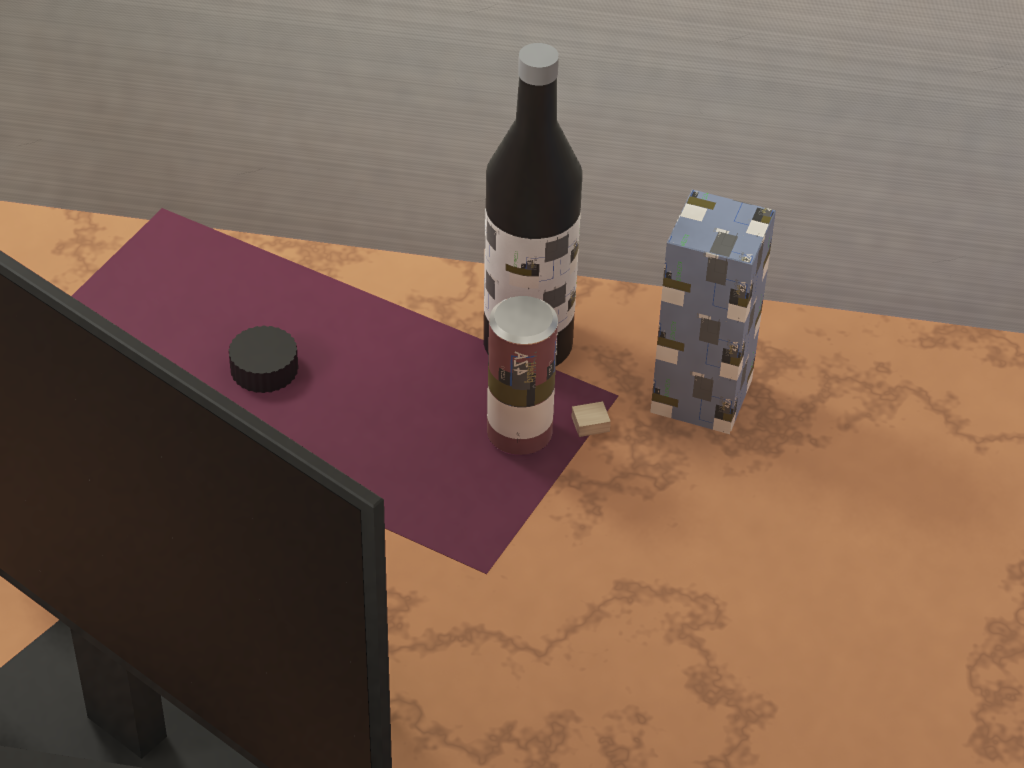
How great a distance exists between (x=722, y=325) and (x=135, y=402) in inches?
24.43

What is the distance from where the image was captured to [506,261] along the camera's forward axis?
1.77m

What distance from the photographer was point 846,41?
2.10m

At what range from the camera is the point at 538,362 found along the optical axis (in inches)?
67.44

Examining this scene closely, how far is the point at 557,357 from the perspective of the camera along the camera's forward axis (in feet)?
6.09

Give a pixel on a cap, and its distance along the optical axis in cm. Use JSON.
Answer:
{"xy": [263, 359], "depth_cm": 182.8}

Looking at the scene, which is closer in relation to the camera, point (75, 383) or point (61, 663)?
point (75, 383)

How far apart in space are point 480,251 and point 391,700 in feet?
2.74

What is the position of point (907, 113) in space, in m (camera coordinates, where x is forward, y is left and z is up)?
(2.144, -0.381, 0.261)

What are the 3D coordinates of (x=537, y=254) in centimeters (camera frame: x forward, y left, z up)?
(176.0, -2.0, 10.3)

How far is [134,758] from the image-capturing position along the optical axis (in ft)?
5.14

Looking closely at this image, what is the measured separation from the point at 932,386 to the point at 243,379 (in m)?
0.57

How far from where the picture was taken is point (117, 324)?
6.186 feet

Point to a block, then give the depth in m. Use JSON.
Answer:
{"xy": [591, 419], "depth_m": 1.803}

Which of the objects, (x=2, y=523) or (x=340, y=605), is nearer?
(x=340, y=605)

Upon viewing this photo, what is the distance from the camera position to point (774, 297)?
2.34 metres

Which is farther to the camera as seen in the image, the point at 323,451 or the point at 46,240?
the point at 46,240

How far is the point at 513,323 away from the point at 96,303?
0.41 m

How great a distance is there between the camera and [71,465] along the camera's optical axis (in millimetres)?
1342
